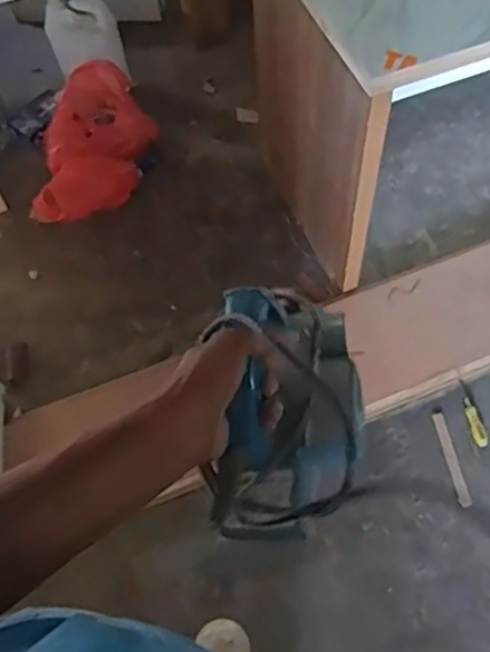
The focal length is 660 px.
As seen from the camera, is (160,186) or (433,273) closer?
(433,273)

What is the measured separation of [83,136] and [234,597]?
1276 mm

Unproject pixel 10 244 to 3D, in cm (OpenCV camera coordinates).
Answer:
(-62.4, -21.9, 175.6)

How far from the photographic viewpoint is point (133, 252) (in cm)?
178.2

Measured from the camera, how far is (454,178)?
1855 mm

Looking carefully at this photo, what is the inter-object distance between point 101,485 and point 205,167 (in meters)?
1.58

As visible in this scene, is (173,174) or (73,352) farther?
(173,174)

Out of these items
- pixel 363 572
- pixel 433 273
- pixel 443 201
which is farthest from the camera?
pixel 443 201

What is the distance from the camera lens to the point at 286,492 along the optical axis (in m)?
0.54

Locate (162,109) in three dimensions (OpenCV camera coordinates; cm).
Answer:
(-25.3, -66.5, 198.3)

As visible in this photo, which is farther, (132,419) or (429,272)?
(429,272)

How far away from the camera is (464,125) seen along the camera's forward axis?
193.6 centimetres

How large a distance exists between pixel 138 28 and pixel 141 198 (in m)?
0.66

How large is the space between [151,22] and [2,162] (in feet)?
2.24

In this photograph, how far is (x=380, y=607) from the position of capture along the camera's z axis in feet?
4.27

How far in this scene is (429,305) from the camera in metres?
1.57

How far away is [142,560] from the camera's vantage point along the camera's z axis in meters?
1.39

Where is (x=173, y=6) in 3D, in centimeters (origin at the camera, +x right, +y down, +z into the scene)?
(-23.9, -107.3, 214.0)

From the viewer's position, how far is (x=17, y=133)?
1941 mm

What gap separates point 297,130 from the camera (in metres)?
1.60

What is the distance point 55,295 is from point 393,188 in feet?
3.18

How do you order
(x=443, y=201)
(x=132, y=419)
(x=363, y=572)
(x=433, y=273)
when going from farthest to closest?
1. (x=443, y=201)
2. (x=433, y=273)
3. (x=363, y=572)
4. (x=132, y=419)

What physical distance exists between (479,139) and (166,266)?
1.00 meters
